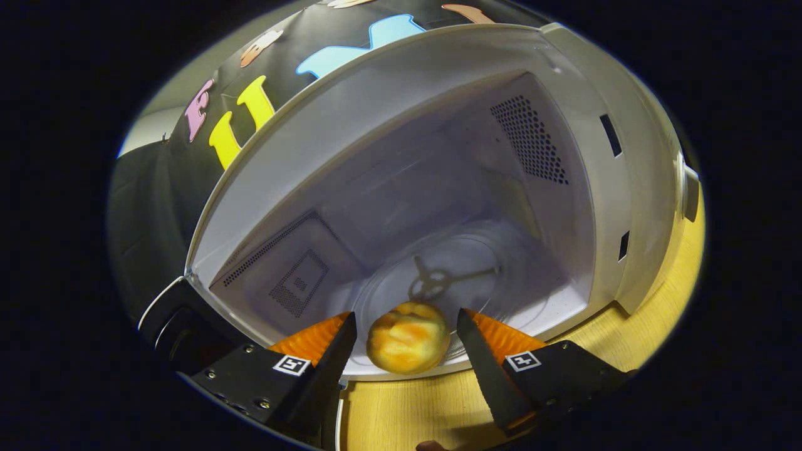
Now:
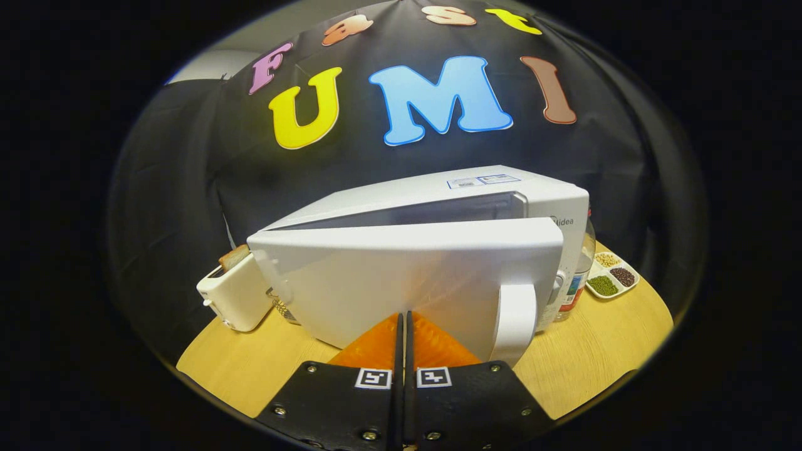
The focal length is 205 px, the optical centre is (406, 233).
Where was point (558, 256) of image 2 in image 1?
moved
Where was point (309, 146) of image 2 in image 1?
hidden
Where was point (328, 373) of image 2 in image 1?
on the gripper
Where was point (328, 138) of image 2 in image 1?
hidden
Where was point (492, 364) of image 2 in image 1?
on the gripper
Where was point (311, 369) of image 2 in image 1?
on the gripper
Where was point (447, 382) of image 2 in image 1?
on the gripper
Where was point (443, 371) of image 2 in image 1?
on the gripper
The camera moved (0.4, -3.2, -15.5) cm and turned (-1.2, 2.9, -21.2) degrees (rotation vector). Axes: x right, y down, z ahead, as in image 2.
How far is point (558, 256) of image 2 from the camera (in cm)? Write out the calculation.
Match in image 1: it moved, so can't triangulate
Depth by eye ≈ 9.3 cm
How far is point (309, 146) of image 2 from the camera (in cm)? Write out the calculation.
Match in image 1: hidden, so can't triangulate
Depth by eye ≈ 52.7 cm
